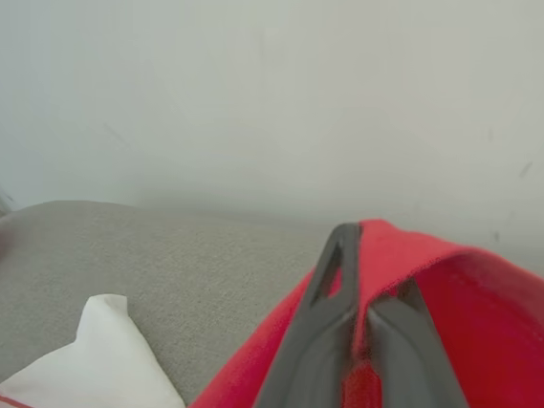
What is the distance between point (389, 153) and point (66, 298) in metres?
0.312

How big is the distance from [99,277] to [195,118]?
0.234m

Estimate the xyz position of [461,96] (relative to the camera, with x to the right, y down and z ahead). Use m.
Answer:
(0.163, -0.094, 0.382)

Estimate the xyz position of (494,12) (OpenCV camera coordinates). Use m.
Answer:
(0.167, -0.147, 0.325)

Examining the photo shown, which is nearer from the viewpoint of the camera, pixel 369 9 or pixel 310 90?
pixel 369 9

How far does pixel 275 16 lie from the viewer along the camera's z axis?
44.2cm

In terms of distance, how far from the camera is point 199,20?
1.635 ft

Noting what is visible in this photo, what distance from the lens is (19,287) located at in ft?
1.530

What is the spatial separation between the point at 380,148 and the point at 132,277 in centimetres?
25.5

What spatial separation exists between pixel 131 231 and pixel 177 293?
0.453ft

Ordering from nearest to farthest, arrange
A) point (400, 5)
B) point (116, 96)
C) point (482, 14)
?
point (482, 14) → point (400, 5) → point (116, 96)

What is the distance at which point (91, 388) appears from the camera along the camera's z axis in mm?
324

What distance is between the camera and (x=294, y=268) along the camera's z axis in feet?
1.243

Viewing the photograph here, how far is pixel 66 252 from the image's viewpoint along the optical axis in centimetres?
49.7

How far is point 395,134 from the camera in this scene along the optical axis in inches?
17.48

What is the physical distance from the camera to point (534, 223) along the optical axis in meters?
0.414

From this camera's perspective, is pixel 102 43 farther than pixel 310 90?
Yes
